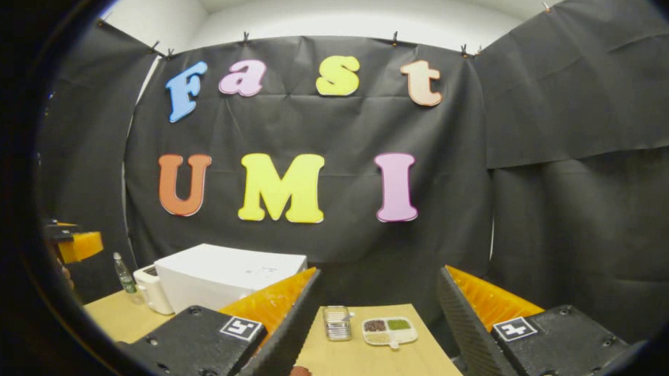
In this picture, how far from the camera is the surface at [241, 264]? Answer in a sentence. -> The distance from the camera to the surface at [241, 264] is 647 millimetres.
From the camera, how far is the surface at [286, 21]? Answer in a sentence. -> The depth of the surface at [286, 21] is 1097 millimetres.
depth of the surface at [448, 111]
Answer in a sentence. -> The surface at [448, 111] sits 893 millimetres from the camera.
